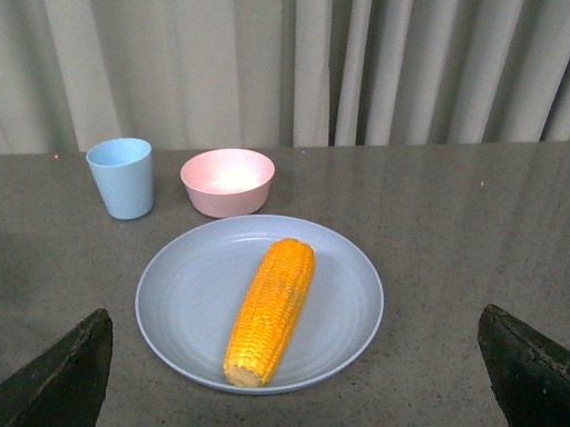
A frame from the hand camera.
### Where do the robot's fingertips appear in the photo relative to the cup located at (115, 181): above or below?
Below.

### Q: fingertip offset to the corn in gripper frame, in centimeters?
0.2 cm to the left / 17.2 cm down / 17.9 cm forward.

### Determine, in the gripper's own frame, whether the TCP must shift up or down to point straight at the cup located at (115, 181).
Down.

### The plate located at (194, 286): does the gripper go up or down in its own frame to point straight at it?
Down.

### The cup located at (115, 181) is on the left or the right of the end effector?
Left.

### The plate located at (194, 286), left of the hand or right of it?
Left.

